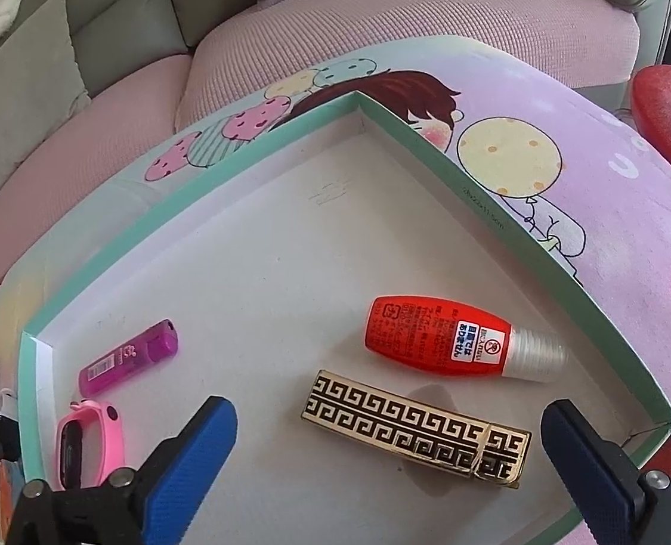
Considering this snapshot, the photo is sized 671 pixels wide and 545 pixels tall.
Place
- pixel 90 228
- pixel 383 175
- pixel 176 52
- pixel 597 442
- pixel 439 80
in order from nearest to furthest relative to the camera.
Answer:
pixel 597 442, pixel 383 175, pixel 439 80, pixel 90 228, pixel 176 52

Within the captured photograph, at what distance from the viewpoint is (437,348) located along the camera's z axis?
12.3 centimetres

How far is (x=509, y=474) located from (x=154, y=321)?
0.193 m

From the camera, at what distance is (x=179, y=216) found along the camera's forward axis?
8.39 inches

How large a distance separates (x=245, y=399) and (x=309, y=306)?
0.170 feet

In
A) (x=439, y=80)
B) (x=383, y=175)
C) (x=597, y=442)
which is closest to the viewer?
(x=597, y=442)

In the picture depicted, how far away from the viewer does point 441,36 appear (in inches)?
12.36

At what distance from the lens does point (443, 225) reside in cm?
17.1

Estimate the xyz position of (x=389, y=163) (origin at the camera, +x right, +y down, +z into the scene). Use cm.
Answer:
(3.0, -6.4, 20.5)

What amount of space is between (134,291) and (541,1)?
2.092 feet

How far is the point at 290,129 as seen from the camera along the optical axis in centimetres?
20.7

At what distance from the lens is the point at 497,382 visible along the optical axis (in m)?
0.125

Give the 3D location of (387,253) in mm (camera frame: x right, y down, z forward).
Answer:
(25, -9, 172)

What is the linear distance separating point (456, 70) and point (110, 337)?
31.4 centimetres

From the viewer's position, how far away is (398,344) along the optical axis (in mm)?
128

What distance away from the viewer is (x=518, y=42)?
1.271ft

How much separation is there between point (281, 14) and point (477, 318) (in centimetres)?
60.0

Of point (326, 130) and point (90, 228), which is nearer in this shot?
point (326, 130)

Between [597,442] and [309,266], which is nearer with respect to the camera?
[597,442]

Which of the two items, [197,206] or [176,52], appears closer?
[197,206]

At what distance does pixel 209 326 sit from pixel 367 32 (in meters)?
0.390

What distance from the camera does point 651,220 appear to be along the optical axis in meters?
0.133

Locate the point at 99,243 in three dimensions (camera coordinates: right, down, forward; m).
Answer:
(-0.203, -0.027, 0.266)
